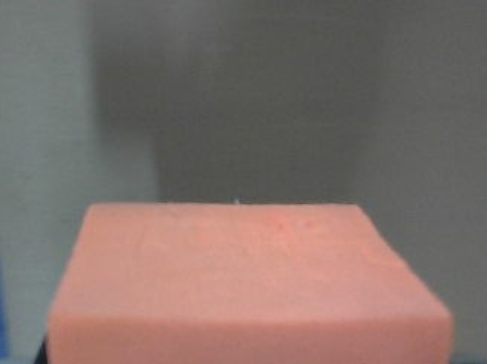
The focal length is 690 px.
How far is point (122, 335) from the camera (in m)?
0.10
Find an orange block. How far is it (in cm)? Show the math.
Location: (250, 355)
Edges: (49, 354), (449, 354)
Apparent size = 449 - 49 = 400 px
Actual size ≈ 6.0 cm
Depth = focal length · actual size / apparent size = 690 · 6.0 / 400 = 10.3 cm
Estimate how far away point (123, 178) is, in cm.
23.6
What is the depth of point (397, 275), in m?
0.12
